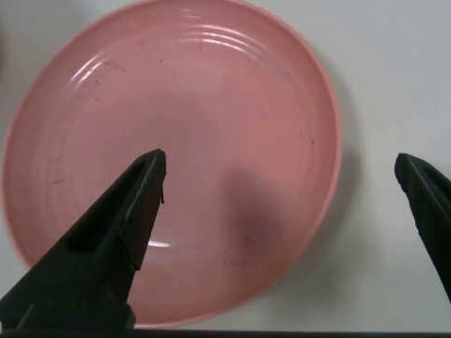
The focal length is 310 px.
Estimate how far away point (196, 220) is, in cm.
18.0
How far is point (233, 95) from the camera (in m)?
0.202
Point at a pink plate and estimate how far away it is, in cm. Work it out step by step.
Position in the image: (204, 112)
Edge pixels: (36, 80), (317, 228)
Size in pixels = sqrt((317 - 36)^2 + (228 - 80)^2) = 318 px
Physical size ≈ 18.6 cm
Depth = focal length * physical size / size in pixels = 310 * 18.6 / 318 = 18.1 cm
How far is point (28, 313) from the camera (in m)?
0.061
